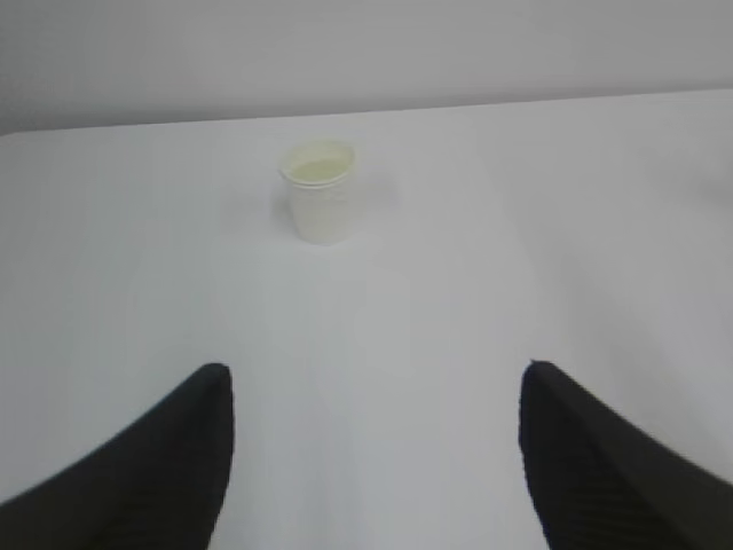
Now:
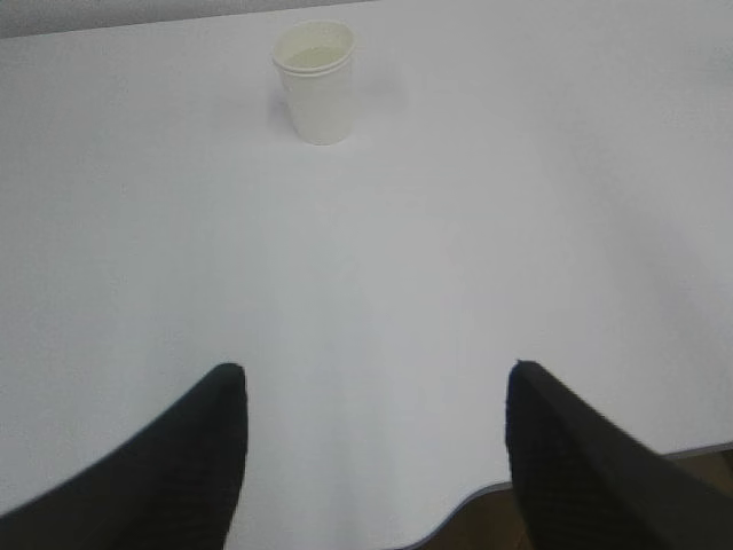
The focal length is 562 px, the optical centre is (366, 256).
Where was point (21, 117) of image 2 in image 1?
[30, 211]
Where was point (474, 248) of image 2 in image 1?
[466, 355]
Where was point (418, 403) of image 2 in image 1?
[413, 520]
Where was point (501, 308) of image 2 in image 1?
[493, 419]
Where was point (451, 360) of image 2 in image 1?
[445, 473]
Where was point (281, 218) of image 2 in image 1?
[280, 320]
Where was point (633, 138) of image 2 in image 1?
[614, 249]
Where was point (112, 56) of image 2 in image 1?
[123, 154]
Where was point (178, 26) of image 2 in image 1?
[186, 127]
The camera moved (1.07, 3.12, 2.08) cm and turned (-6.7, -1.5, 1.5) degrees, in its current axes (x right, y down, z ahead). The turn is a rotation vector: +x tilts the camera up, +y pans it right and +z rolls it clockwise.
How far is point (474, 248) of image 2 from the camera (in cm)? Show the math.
In image 1: (466, 355)
Lens distortion: small
Corrected for the turn = (466, 355) rotated by (6.7, 1.5, -1.5) degrees = (482, 286)
Disparity in y = 286 - 248 = 38 px
Pixels from centre = 286 - 256 = 30 px
Depth = (focal length · move down - pixels from centre · move ahead) / disparity = (562 · 3.12 - 30 · 2.08) / 38 = (1753.44 - 62.4) / 38 = 1691.04 / 38 = 44.5 cm
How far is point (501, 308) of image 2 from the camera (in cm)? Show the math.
In image 1: (493, 419)
Lens distortion: small
Corrected for the turn = (493, 419) rotated by (6.7, 1.5, -1.5) degrees = (508, 347)
Disparity in y = 347 - 308 = 39 px
Pixels from centre = 347 - 256 = 91 px
Depth = (focal length · move down - pixels from centre · move ahead) / disparity = (562 · 3.12 - 91 · 2.08) / 39 = (1753.44 - 189.28) / 39 = 1564.16 / 39 = 40.1 cm
